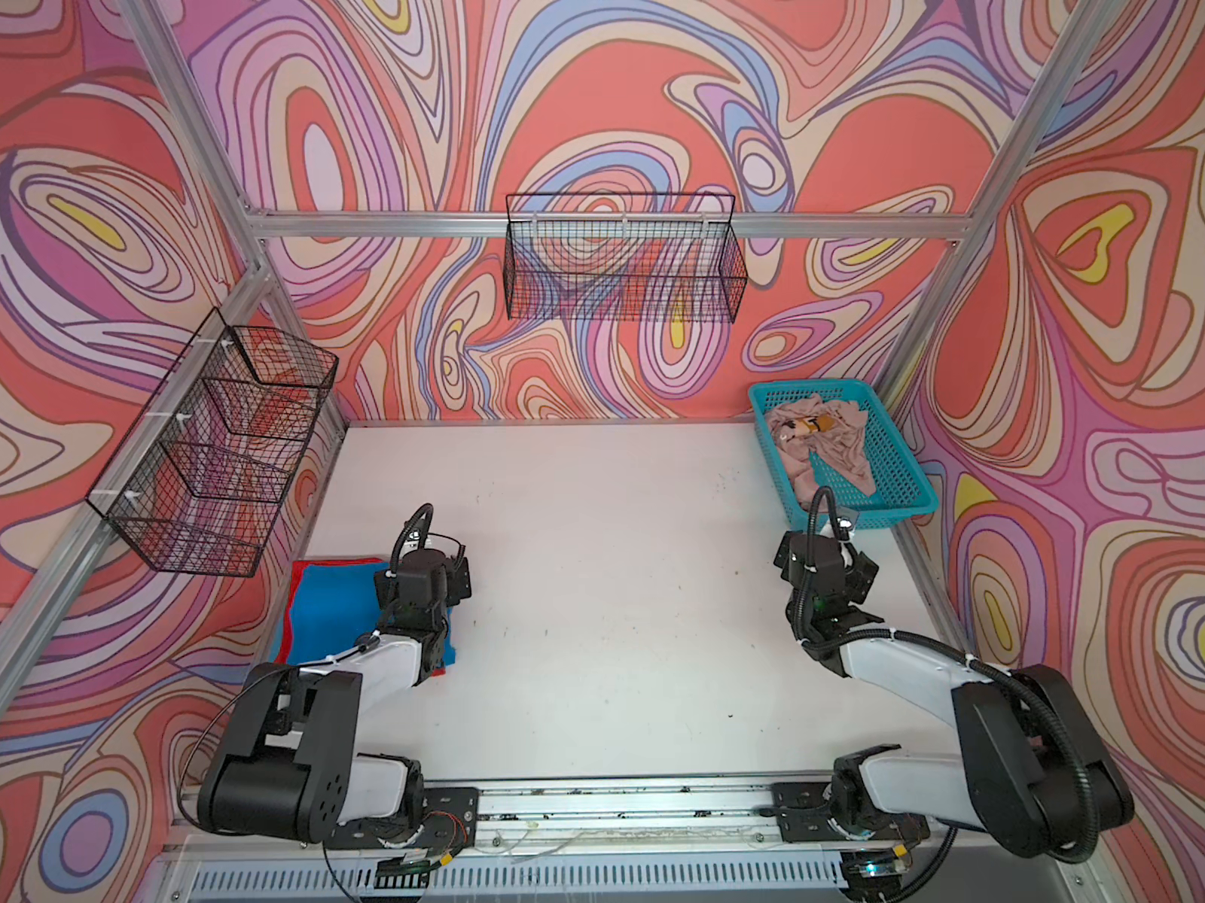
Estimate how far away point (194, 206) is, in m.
0.823
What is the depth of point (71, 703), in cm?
60.1
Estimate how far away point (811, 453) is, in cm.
116.6
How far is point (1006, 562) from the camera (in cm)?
87.0
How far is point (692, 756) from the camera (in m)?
0.818
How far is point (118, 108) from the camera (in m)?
0.694
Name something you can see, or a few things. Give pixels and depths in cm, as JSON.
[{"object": "aluminium horizontal back bar", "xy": [259, 219], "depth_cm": 89.5}, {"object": "aluminium frame corner post", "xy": [966, 263], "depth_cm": 97.3}]
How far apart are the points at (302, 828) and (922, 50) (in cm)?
115.7
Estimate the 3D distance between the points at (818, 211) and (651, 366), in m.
0.415
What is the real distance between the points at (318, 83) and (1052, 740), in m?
1.154
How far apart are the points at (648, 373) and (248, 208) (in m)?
0.777
